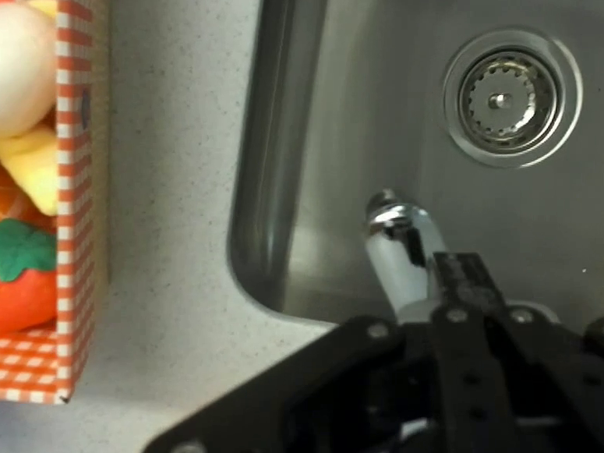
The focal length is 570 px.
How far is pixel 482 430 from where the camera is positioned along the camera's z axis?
0.084 meters

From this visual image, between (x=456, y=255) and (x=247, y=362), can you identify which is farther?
(x=247, y=362)

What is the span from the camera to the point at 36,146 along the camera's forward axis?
0.922ft

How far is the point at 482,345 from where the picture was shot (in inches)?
4.38

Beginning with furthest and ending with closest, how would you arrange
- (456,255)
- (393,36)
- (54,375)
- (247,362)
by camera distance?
(393,36) > (247,362) > (54,375) > (456,255)

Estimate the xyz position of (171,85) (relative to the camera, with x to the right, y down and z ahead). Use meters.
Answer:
(-0.073, -0.080, 0.329)

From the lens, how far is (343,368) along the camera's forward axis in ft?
0.352

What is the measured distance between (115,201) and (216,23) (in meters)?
0.119

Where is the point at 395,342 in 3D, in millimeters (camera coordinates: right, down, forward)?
(20, 24, 118)

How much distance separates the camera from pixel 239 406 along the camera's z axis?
99mm

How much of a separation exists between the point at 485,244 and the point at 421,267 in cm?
33.9

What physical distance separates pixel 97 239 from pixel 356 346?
22.9 cm

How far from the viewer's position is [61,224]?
0.811 ft

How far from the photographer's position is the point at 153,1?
320 millimetres

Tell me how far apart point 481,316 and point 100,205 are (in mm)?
240

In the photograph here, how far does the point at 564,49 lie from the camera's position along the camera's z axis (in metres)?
0.449

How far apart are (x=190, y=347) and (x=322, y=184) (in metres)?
0.183

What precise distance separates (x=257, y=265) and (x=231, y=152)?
5.64 inches

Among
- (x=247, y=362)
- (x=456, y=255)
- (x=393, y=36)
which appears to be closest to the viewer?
(x=456, y=255)

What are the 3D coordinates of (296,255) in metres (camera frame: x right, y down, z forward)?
(-0.004, 0.025, 0.492)

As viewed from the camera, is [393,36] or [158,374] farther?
[393,36]

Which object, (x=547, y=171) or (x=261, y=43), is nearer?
(x=261, y=43)

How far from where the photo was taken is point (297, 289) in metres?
0.495
